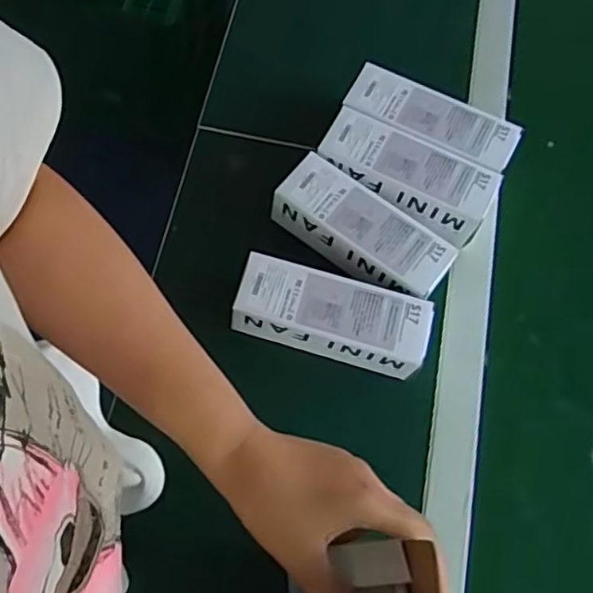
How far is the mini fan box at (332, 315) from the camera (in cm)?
59.1
